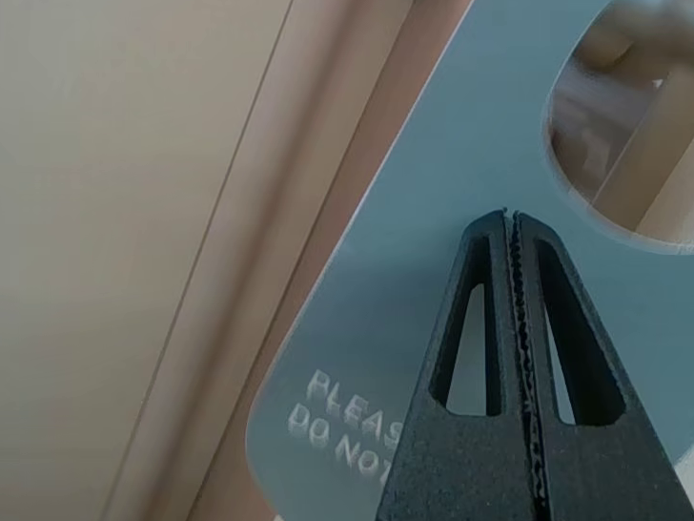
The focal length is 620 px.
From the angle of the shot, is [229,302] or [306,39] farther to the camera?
[229,302]

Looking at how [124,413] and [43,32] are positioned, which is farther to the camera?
[124,413]

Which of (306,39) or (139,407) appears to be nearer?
(306,39)

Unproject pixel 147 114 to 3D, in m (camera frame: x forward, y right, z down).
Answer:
(0.522, -0.155, -0.116)

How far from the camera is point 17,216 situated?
0.538 meters

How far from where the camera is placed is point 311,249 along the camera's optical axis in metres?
0.657

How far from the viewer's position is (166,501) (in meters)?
0.788

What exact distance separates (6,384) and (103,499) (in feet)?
0.604

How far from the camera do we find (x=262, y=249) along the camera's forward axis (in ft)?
2.092

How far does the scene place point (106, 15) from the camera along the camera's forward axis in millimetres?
478

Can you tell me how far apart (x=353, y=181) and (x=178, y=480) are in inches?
17.39

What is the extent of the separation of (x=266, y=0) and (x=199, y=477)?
0.586m

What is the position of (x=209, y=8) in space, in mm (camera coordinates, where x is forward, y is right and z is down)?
(490, -102, -191)

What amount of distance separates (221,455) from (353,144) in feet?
1.392

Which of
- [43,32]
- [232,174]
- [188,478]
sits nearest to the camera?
[43,32]

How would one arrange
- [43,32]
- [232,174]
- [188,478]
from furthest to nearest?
[188,478], [232,174], [43,32]

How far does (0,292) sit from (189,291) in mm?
148

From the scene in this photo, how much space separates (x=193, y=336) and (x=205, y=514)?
0.955 ft

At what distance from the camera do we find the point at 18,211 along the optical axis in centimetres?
53.6

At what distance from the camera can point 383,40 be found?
578 mm

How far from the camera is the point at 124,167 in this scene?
53.9 cm

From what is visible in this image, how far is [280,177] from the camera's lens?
1.944ft

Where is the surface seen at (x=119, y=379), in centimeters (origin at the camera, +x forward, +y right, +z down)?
(64.3, -21.8, 11.6)
